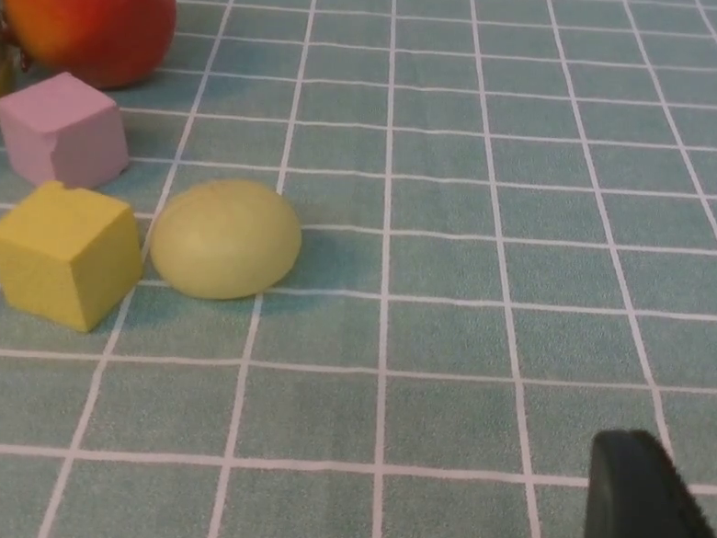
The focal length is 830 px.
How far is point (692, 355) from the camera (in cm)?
31.4
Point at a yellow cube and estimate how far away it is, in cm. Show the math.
Position in the image: (62, 242)
Edge pixels: (42, 316), (87, 189)
Apparent size = sqrt((87 - 42)**2 + (316 - 189)**2) = 135 px
True size ~ 4.9 cm
Depth = focal length * true size / apparent size = 830 * 4.9 / 135 = 30.1 cm
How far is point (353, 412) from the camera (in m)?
0.284
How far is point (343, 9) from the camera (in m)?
0.518
